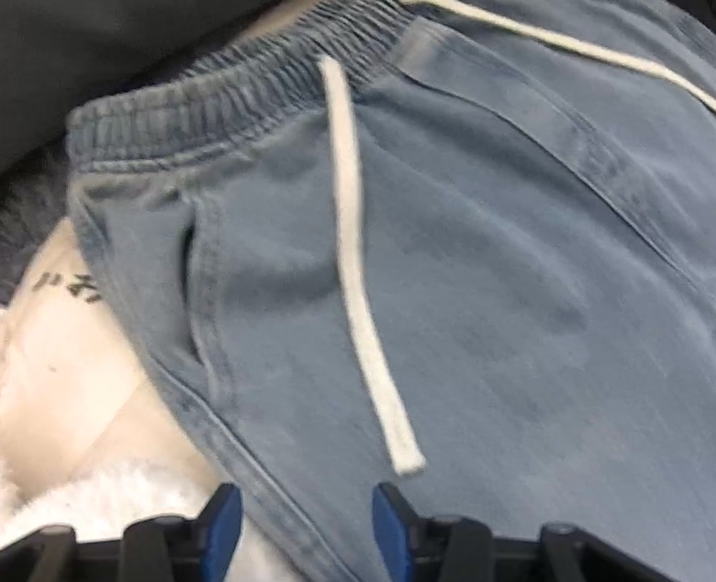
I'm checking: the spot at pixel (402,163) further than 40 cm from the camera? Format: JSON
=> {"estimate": false}
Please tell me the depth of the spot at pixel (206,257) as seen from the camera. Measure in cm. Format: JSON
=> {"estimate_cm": 22.7}
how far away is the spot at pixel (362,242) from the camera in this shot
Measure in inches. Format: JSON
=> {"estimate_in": 9.7}
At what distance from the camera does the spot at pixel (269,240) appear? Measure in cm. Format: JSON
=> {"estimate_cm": 23.8}
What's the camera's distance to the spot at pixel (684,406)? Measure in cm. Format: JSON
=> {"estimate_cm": 22.5}
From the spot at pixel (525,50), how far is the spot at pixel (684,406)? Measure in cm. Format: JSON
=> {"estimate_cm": 23.6}
